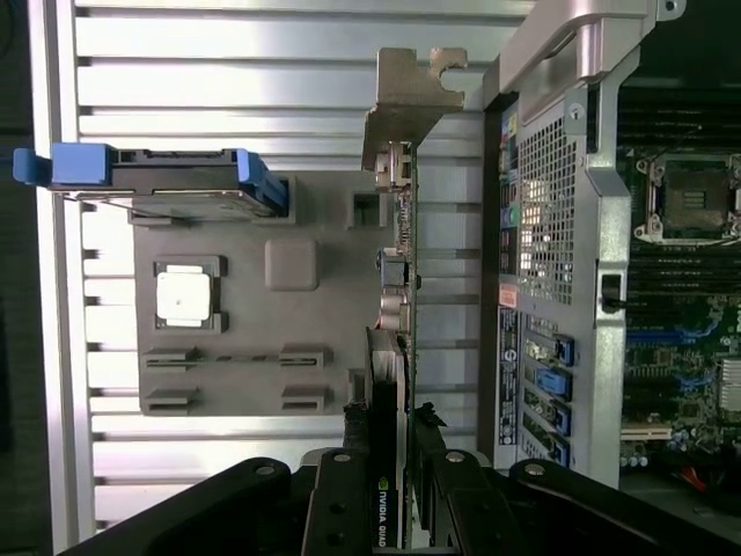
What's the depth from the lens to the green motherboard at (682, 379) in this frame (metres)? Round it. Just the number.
0.39
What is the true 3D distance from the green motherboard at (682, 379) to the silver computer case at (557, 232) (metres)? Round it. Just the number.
0.23
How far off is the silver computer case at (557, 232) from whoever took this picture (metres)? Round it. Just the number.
0.28
